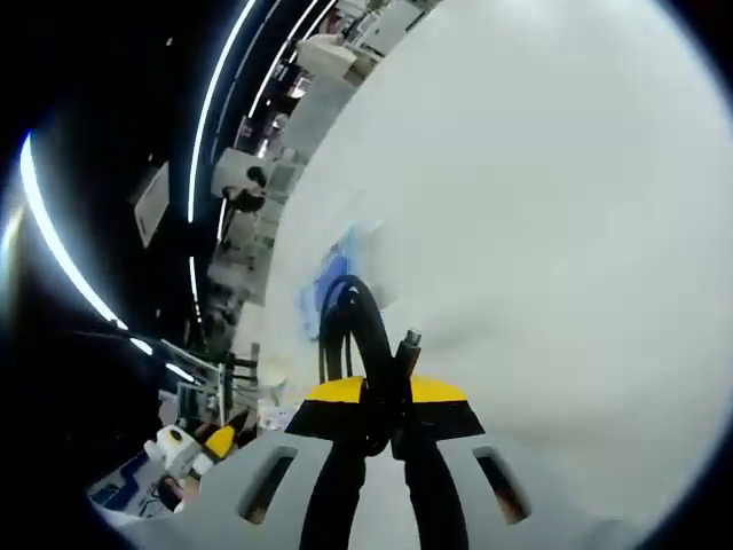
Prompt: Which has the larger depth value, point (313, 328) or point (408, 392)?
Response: Point (313, 328).

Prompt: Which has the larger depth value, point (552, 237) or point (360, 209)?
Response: Point (360, 209).

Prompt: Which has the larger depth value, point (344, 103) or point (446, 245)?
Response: Point (344, 103).

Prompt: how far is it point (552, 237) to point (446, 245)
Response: 95 millimetres.

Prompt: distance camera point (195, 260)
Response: 4402 millimetres.

